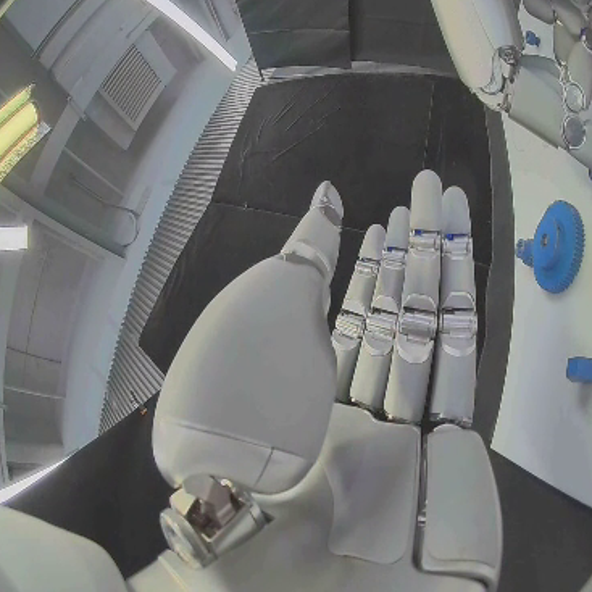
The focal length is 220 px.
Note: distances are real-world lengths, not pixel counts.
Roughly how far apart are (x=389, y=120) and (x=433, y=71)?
0.509 m

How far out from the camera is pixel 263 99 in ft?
3.545

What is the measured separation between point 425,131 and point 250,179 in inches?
31.84

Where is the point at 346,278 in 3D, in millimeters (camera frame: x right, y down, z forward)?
(165, -47, 700)

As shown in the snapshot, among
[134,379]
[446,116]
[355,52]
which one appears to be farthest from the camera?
[134,379]

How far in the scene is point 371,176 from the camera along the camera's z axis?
0.738m

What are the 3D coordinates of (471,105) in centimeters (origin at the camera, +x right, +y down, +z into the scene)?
(82.4, -69.8, 64.1)

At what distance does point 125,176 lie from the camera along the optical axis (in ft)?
4.502

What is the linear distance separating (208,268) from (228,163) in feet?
1.600

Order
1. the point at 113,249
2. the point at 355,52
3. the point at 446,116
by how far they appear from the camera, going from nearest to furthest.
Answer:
the point at 446,116 → the point at 355,52 → the point at 113,249

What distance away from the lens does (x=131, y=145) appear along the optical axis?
133.5 centimetres

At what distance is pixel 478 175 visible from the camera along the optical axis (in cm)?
59.1

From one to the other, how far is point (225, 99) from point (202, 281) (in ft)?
4.061

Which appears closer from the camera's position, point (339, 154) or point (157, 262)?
point (339, 154)

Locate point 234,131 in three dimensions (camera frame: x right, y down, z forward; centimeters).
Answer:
(-39.7, -82.5, 117.6)

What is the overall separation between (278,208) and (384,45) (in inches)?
38.63

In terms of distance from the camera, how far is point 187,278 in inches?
38.33

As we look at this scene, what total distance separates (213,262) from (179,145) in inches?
46.47

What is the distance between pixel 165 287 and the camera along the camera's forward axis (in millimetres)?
1029

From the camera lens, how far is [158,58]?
118.3 centimetres

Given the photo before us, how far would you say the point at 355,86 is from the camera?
867 mm

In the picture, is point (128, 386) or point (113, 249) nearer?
point (128, 386)
